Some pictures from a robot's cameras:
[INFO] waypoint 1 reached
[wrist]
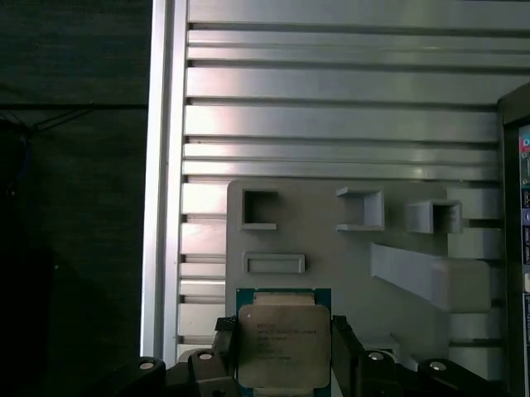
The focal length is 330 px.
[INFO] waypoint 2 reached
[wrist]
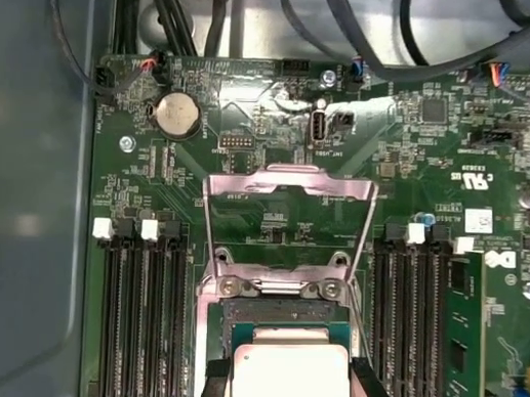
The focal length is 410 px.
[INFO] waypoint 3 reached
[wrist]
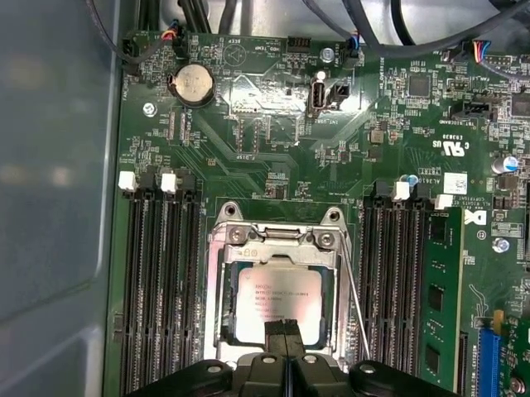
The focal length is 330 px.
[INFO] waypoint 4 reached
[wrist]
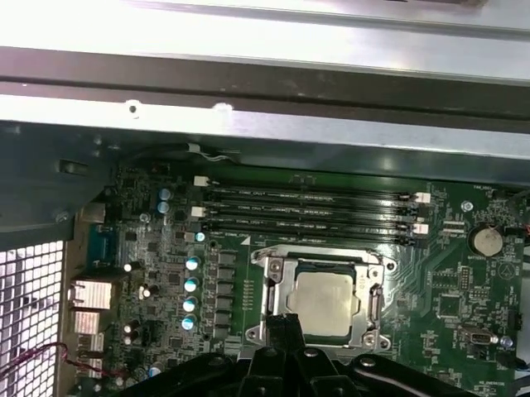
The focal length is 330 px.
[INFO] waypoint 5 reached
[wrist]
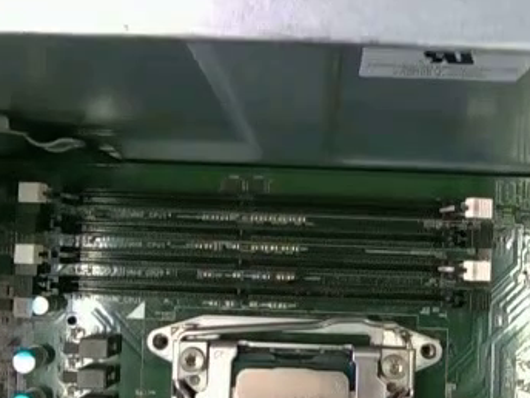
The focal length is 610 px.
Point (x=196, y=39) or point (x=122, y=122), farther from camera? Point (x=122, y=122).
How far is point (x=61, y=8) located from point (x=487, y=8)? 4.8 cm.
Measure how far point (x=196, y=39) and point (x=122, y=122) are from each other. 10.7 cm.
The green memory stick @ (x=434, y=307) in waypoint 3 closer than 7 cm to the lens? Nope.
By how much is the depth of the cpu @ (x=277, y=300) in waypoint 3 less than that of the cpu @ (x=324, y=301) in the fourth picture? 5.6 cm.
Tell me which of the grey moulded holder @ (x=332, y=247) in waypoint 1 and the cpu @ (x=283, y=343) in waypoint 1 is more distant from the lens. The grey moulded holder.
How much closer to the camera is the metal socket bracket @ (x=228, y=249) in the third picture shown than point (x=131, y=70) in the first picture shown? 103.5 cm.
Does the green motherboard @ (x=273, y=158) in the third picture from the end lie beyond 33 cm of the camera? Nope.
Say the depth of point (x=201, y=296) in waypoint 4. 23.2 cm.
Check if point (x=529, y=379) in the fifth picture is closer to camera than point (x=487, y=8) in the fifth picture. Nope.
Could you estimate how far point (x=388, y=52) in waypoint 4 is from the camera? 25.7 cm.
